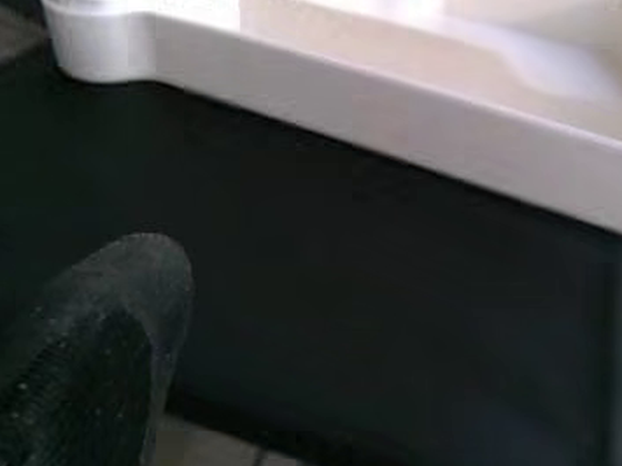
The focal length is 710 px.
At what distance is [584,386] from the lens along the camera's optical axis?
21.1cm

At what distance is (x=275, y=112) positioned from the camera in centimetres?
30.2

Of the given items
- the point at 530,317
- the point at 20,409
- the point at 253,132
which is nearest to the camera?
the point at 20,409

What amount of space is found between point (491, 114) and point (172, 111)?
0.140 m

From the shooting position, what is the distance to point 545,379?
0.212 meters

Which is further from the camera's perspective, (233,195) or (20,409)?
(233,195)

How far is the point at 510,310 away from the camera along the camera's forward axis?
21.7 cm

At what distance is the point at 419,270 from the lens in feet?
0.751

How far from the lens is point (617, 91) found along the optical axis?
11.92 inches

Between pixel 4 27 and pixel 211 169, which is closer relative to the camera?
pixel 211 169

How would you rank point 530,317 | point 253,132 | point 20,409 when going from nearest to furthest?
1. point 20,409
2. point 530,317
3. point 253,132

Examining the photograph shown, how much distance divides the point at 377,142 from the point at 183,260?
19.2 centimetres

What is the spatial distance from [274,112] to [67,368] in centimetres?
24.1

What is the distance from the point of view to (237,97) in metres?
0.309

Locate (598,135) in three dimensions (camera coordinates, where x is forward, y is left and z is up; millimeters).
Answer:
(249, -104, 35)

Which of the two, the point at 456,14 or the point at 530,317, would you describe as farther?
the point at 456,14

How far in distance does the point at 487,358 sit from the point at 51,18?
0.242 meters

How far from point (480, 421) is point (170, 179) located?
5.31 inches

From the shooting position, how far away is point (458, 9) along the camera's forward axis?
37.1 centimetres

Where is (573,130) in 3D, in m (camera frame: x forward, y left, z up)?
(0.234, -0.089, 0.035)

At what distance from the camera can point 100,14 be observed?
0.310m

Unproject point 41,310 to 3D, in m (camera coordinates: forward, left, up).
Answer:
(0.076, 0.028, -0.008)
